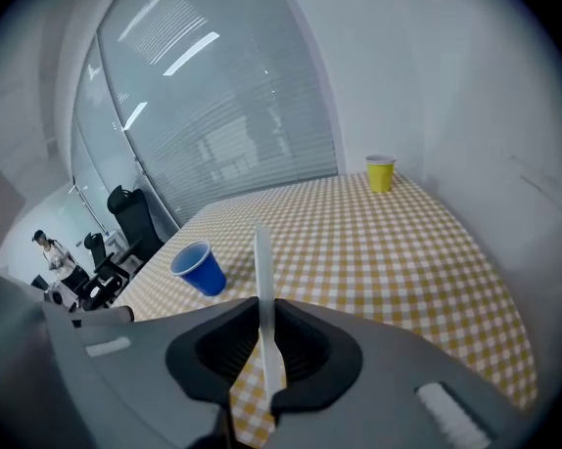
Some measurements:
Operator: distance from camera to the spot at 369,328? I need it in cm.
Robot: 6.3 cm
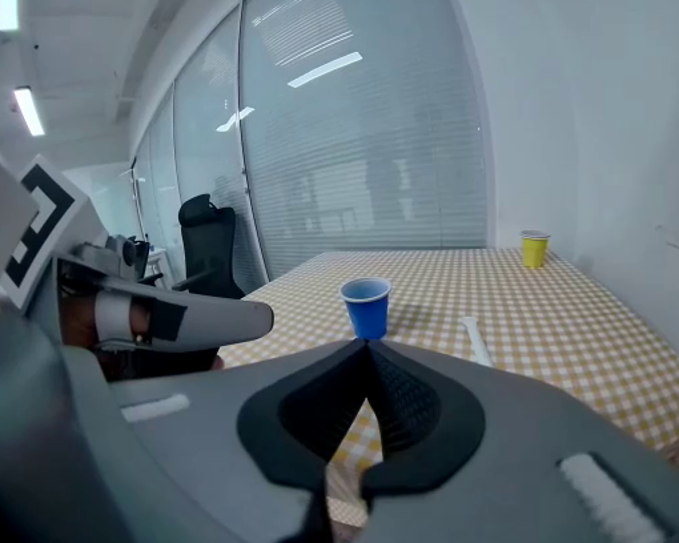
Operator: distance from camera to the spot at 342,260? I need it in cm.
Robot: 66.7 cm
